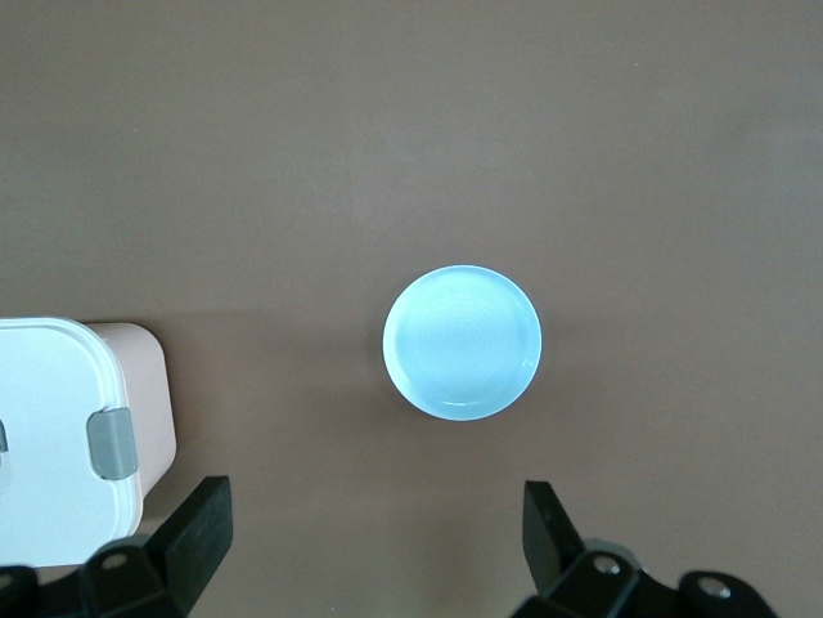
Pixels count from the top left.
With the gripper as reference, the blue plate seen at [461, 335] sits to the right.
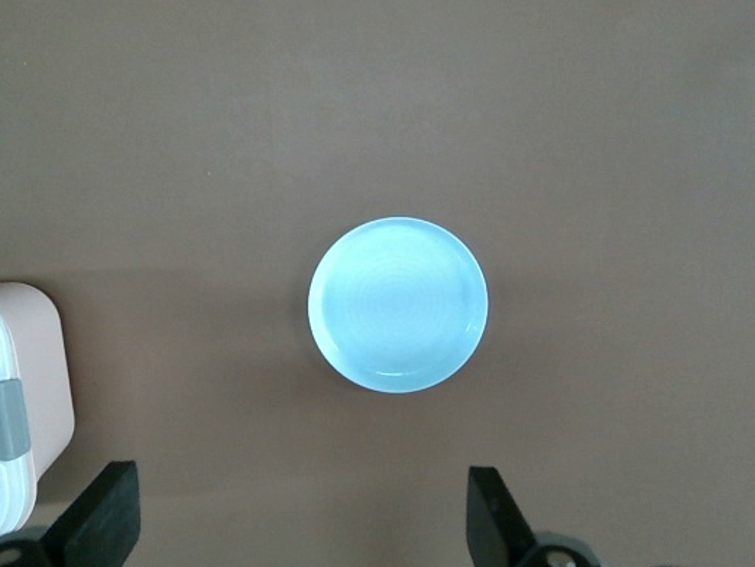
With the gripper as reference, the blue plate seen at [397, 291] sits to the right.
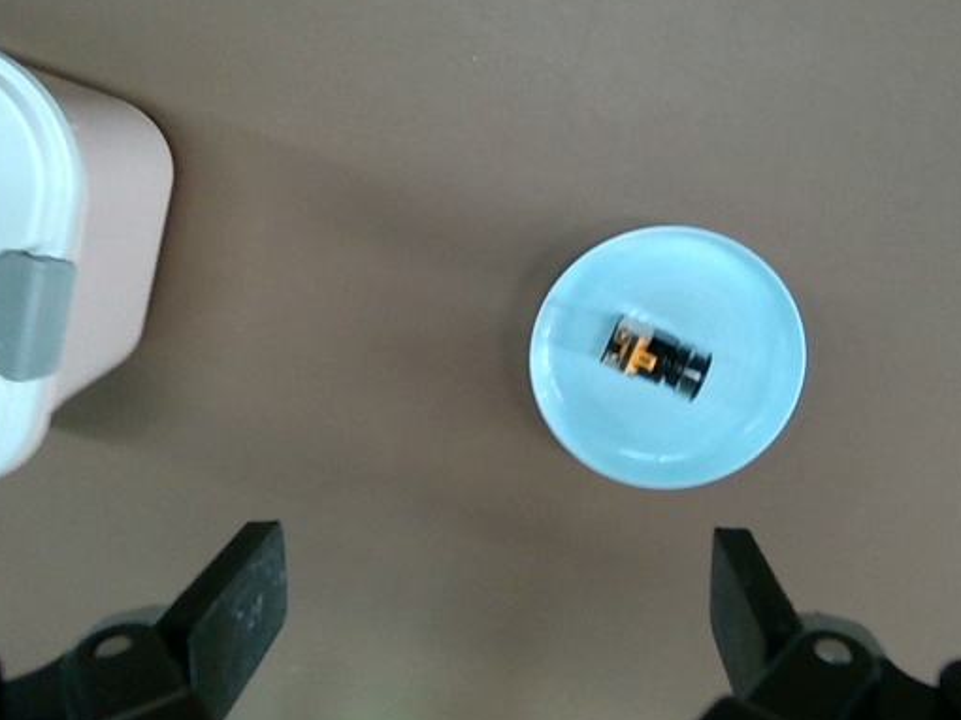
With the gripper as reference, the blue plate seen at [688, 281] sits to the right.
